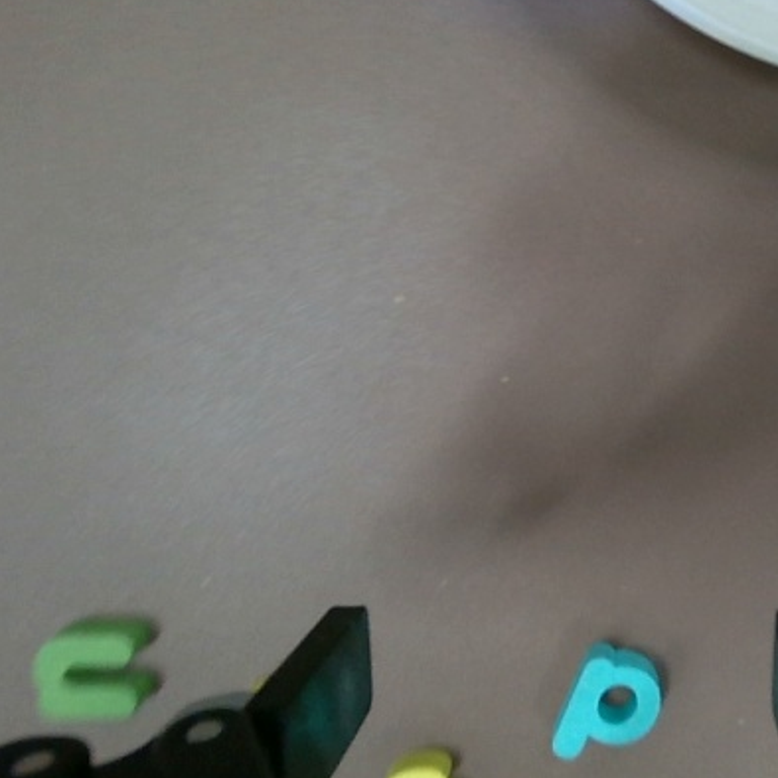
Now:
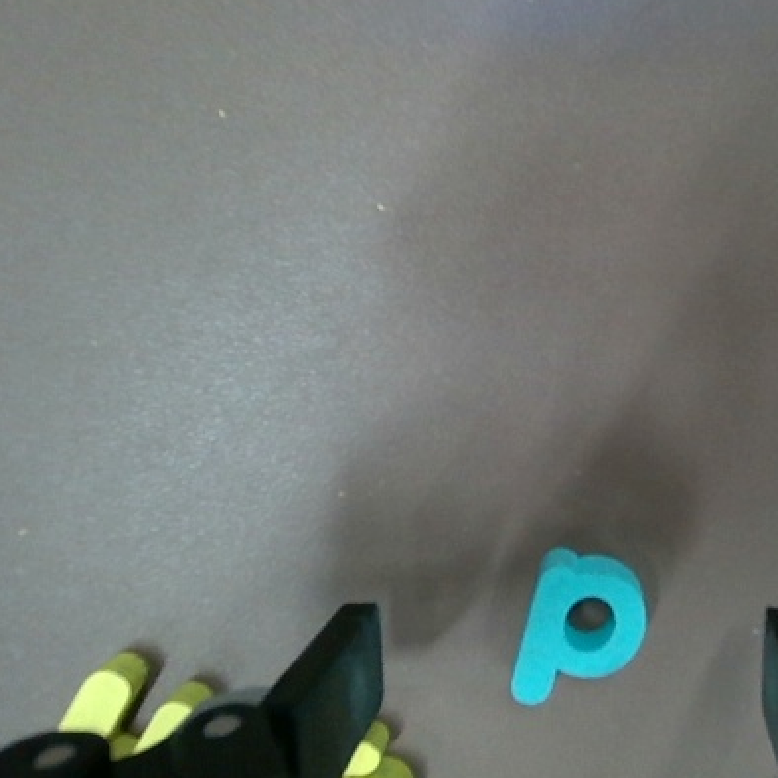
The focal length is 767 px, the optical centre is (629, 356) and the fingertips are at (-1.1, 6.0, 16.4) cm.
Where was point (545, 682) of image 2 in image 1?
[578, 742]
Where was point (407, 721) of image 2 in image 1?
[466, 755]
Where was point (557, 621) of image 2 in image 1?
[593, 698]
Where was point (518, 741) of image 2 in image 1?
out of view
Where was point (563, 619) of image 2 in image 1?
[598, 698]
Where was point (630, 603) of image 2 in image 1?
[650, 692]
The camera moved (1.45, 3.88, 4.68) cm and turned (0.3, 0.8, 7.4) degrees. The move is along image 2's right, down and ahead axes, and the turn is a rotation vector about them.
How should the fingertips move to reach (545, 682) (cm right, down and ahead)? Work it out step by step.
In image 1: (578, 742)
Lens distortion: small
Corrected for the turn = (578, 742) rotated by (-0.3, -0.8, -7.4) degrees = (618, 751)
Disparity in x = 618 − 545 = 73 px
Pixels from centre = 618 − 629 = -11 px
Depth = (focal length × move right − pixels from centre × move ahead) ÷ disparity = (767 × 1.45 − (-11) × 4.68) ÷ 73 = (1112.15 − (-51.48)) ÷ 73 = 1163.63 ÷ 73 = 15.9 cm
Right of the camera = (x − centre x) × depth ÷ focal length = (545 − 629) × 15.9 ÷ 767 = -1.7 cm
Down from the camera = (y − centre y) × depth ÷ focal length = (682 − 356) × 15.9 ÷ 767 = 6.8 cm
From the fingertips = (right, down, depth) − fingertips = (-1.7, 6.8, 15.9) − (-1.1, 6.0, 16.4) = (-0.6, 0.8, -0.5) cm
Is that point where the fingertips would close? yes
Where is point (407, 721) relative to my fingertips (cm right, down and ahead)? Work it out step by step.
In image 1: (466, 755)
Lens distortion: small
Corrected for the turn = (466, 755) rotated by (-0.3, -0.8, -7.4) degrees = (508, 780)
Disparity in x = 508 − 407 = 101 px
Pixels from centre = 508 − 629 = -121 px
Depth = (focal length × move right − pixels from centre × move ahead) ÷ disparity = (767 × 1.45 − (-121) × 4.68) ÷ 101 = (1112.15 − (-566.28)) ÷ 101 = 1678.43 ÷ 101 = 16.6 cm
Right of the camera = (x − centre x) × depth ÷ focal length = (407 − 629) × 16.6 ÷ 767 = -4.8 cm
Down from the camera = (y − centre y) × depth ÷ focal length = (721 − 356) × 16.6 ÷ 767 = 7.9 cm
From the fingertips = (right, down, depth) − fingertips = (-4.8, 7.9, 16.6) − (-1.1, 6.0, 16.4) = (-3.7, 1.9, 0.2) cm
Is that point where the fingertips would close? no
